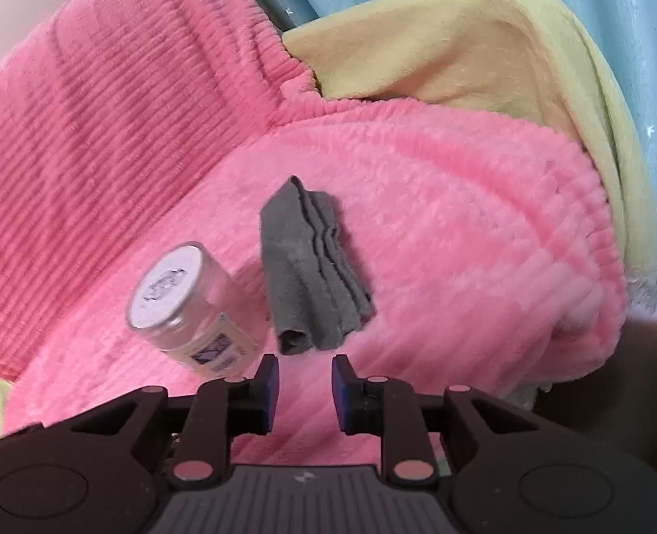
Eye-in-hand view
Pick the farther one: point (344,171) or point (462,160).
Point (344,171)
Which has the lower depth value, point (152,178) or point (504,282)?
Point (504,282)
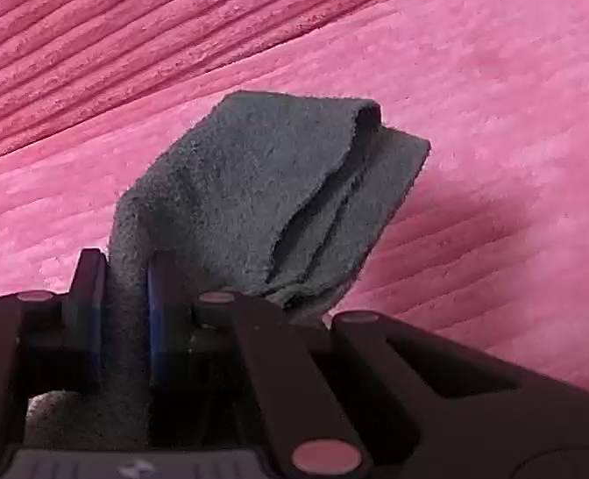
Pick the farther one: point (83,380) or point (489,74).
Point (489,74)
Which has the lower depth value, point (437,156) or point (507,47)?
Point (437,156)
